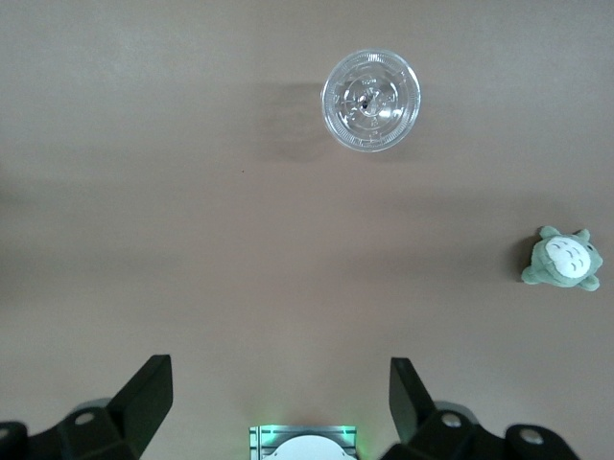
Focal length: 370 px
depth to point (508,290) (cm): 60
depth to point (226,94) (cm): 49
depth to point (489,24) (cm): 47
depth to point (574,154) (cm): 53
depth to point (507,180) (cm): 54
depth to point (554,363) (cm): 65
